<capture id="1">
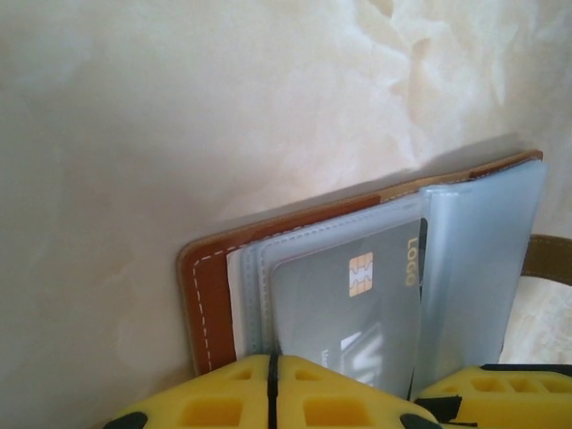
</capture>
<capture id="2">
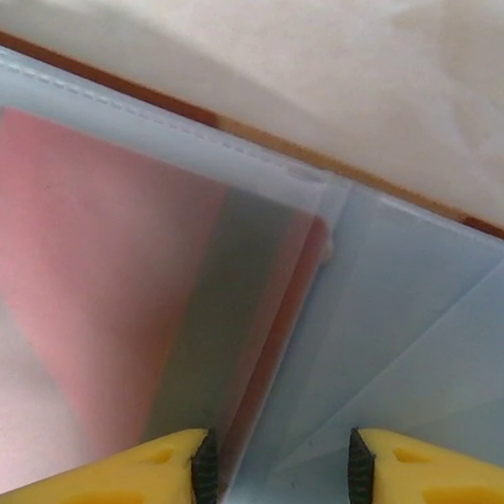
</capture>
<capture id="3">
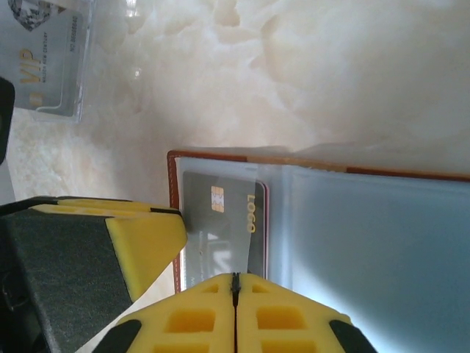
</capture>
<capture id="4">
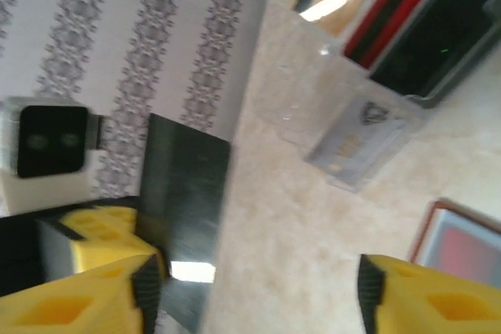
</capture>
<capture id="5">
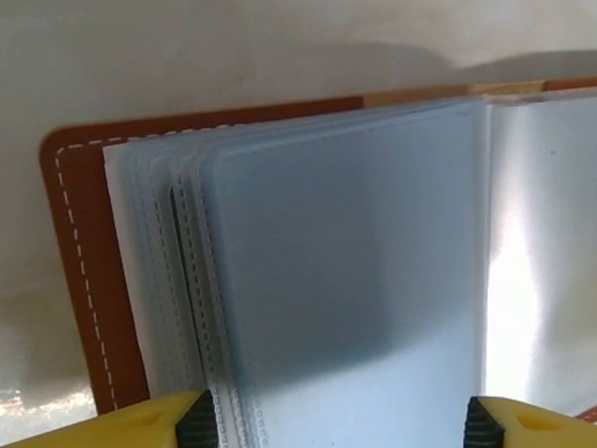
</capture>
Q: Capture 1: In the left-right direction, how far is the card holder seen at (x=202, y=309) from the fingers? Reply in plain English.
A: It comes to 0.6 inches left.
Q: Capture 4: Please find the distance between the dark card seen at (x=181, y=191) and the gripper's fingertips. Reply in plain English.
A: 2.5 inches in a straight line.
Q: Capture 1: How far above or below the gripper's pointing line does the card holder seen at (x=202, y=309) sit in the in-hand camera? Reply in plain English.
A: The card holder seen at (x=202, y=309) is 0.9 inches up.
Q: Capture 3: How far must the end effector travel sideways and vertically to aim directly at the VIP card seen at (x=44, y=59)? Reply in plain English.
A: Jog 5.4 inches left and 2.4 inches up.
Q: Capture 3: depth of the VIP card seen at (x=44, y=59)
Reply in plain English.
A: 8.1 inches or so.
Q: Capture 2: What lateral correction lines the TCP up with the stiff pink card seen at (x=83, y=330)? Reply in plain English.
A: Looks like 1.3 inches left.
